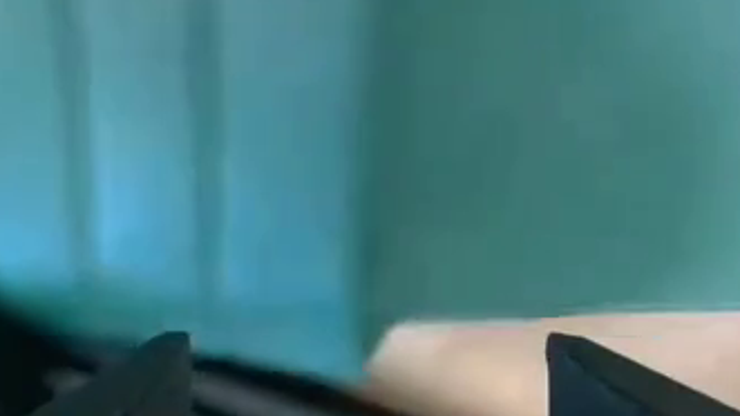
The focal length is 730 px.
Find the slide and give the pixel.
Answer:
(490, 106)

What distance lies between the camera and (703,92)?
16.4cm

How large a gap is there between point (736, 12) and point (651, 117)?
27mm

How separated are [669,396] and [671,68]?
3.83 inches

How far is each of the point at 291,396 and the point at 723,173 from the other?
0.394 feet

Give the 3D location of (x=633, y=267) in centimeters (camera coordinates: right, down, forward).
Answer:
(6.2, 1.4, 17.6)

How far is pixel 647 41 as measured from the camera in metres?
0.16

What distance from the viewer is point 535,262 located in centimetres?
17.3

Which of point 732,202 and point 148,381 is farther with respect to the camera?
point 732,202

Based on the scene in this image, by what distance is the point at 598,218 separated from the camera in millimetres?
171

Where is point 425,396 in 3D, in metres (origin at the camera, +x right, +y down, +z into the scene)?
(0.015, 0.053, 0.204)

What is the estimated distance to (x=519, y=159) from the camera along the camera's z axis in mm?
164

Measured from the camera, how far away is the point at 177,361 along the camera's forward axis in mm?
94

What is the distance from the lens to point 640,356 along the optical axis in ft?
0.68

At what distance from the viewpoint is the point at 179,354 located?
94mm

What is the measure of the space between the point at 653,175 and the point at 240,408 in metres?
0.12
